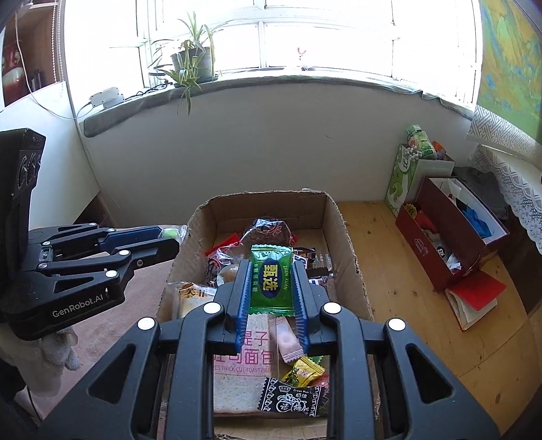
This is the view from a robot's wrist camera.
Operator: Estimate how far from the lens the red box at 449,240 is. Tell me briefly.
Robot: 0.458 m.
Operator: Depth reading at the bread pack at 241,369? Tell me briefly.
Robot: About 0.132 m.
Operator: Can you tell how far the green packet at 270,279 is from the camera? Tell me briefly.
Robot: About 0.113 m from the camera.
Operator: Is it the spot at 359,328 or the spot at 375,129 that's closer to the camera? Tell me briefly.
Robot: Going with the spot at 359,328.
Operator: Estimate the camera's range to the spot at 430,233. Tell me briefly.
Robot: 0.525 m, roughly.
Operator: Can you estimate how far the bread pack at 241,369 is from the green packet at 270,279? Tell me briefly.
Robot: Straight line: 0.086 m.
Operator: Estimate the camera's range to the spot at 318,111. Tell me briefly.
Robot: Looks like 0.560 m.
